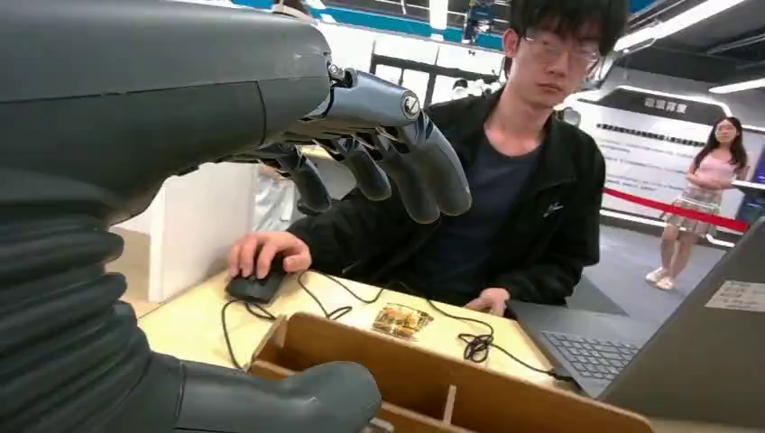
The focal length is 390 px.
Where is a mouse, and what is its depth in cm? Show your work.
Pixel: (248, 289)
Edge pixels: (234, 298), (285, 274)
Apparent size = √((285 − 234)² + (298 − 274)²) = 56 px
Real size ≈ 7.1 cm
Distance from the camera = focal length × real size / apparent size = 390 × 7.1 / 56 = 49.4 cm
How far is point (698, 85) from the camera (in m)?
4.703
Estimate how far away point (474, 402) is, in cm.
19.8
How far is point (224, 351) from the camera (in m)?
0.381
